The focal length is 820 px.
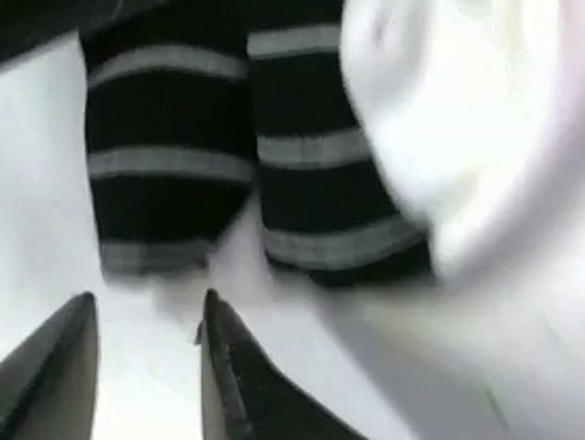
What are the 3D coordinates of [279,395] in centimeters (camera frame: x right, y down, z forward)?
(-0.2, 2.1, 9.7)

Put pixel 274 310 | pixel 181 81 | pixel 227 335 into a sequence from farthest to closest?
pixel 274 310, pixel 181 81, pixel 227 335

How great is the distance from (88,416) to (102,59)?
6.5cm

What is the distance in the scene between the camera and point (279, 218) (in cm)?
14.6

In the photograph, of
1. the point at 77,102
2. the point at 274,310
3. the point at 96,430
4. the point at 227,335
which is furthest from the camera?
the point at 96,430

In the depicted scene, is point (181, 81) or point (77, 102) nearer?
point (181, 81)

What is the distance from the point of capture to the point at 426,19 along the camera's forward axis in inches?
5.02

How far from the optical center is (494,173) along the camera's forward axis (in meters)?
0.130

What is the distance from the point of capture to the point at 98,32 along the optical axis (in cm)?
15.0

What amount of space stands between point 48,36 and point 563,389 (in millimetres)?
102

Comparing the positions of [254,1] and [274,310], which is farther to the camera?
[274,310]

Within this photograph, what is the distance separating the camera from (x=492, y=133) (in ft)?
0.420

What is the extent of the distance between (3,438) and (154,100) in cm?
8.0

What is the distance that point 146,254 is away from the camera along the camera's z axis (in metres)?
0.156

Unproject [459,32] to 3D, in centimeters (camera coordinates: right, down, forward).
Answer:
(2.5, -2.8, 12.6)

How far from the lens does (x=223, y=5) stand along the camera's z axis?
144 mm

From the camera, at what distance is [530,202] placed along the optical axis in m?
0.133

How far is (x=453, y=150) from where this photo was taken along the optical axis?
0.429 feet

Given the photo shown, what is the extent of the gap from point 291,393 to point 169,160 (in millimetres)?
63

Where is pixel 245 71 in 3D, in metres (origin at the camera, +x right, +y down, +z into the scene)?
(-0.008, -0.026, 0.145)

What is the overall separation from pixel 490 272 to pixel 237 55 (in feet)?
0.187

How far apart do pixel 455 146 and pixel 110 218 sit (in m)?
0.065

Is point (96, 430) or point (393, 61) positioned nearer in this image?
point (393, 61)
